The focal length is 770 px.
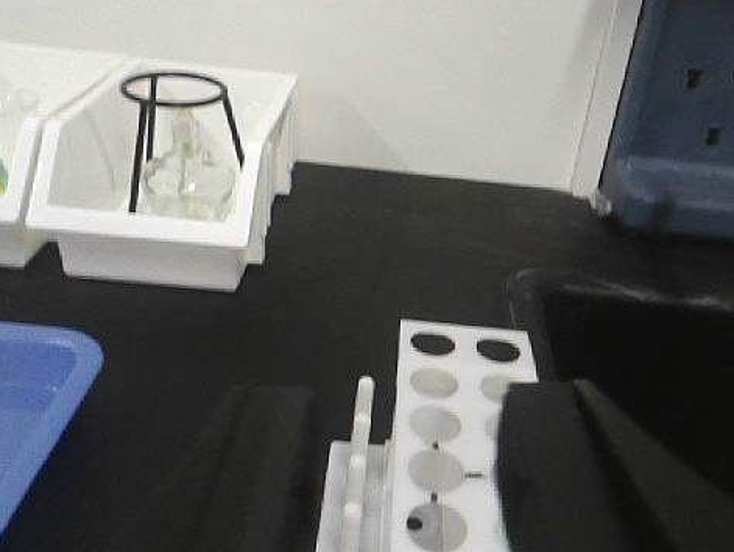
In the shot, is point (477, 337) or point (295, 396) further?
point (477, 337)

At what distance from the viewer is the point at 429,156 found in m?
0.81

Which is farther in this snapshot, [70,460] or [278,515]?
[70,460]

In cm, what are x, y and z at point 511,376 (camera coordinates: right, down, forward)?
(7.0, 4.9, 37.4)

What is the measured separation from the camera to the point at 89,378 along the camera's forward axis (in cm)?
45.2

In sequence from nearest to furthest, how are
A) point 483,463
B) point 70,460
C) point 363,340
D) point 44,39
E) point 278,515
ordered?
point 278,515, point 483,463, point 70,460, point 363,340, point 44,39

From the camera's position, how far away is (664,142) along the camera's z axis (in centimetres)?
74.4

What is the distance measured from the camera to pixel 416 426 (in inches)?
13.37

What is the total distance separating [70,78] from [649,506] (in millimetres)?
747

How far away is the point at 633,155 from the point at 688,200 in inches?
3.29

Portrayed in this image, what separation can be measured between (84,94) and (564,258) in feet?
1.40

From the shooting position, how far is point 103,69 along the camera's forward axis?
0.72 m

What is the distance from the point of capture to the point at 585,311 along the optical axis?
63.5cm

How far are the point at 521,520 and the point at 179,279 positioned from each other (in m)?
0.52

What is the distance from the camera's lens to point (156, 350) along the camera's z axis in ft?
1.74

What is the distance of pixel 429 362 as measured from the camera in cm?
38.0

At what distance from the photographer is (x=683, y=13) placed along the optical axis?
2.236 ft

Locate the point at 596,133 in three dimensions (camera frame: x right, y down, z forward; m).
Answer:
(0.233, -0.145, 0.767)

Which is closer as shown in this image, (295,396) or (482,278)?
(295,396)

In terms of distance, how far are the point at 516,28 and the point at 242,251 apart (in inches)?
14.15

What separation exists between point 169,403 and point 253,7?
0.43 meters

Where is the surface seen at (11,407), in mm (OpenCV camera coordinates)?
(-206, 76, 470)

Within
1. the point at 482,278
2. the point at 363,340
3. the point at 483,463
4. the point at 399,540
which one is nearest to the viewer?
the point at 399,540
